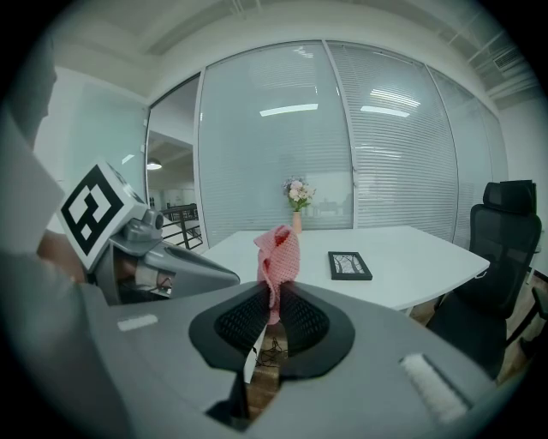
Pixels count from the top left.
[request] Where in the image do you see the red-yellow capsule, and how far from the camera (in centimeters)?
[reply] Not in the image.
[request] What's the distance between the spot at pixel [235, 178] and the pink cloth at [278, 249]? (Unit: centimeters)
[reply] About 82.5 cm.
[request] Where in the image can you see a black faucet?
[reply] Not in this picture.
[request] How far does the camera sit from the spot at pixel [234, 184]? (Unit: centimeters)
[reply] About 84.4 cm.
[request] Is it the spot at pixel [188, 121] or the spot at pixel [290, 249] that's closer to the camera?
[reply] The spot at pixel [290, 249].
